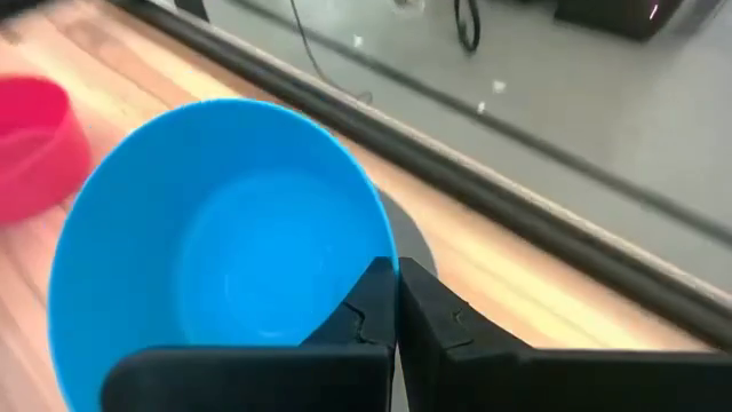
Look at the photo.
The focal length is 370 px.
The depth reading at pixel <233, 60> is 35.0 centimeters.
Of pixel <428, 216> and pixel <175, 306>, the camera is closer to pixel <175, 306>.
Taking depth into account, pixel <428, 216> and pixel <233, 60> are 23.9 centimeters apart.
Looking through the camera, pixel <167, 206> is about 13.2 centimeters away.
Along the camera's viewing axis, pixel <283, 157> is 12.7 centimeters out.
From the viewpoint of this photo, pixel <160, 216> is 13.2 centimeters away.
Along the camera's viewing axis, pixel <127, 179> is 11.9 centimeters out.
